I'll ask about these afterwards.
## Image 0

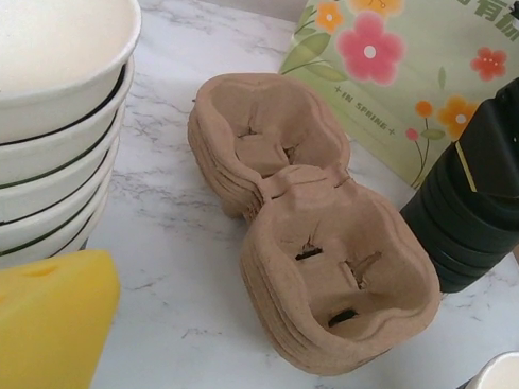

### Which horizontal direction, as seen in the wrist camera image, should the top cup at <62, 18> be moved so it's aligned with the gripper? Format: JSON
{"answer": "right"}

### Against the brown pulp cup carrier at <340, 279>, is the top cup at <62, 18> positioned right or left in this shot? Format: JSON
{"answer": "left"}

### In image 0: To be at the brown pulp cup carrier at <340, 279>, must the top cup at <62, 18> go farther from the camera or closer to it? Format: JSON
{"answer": "farther"}

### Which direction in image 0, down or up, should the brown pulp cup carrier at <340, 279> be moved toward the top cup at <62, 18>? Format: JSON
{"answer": "up"}

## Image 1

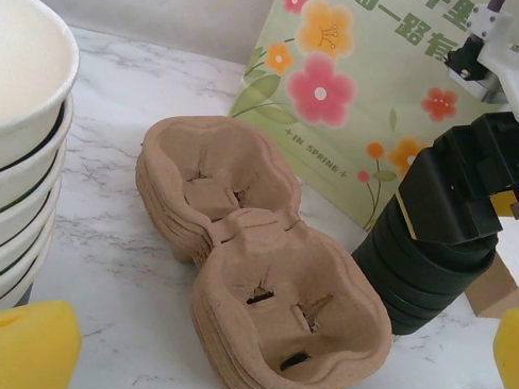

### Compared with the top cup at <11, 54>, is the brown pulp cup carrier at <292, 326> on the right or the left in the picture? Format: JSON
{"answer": "right"}

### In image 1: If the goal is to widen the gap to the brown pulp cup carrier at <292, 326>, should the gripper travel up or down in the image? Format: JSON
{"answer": "up"}

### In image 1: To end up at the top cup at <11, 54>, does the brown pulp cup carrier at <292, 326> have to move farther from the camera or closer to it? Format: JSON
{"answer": "closer"}

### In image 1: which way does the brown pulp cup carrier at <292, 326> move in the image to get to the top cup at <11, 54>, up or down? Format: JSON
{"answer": "up"}

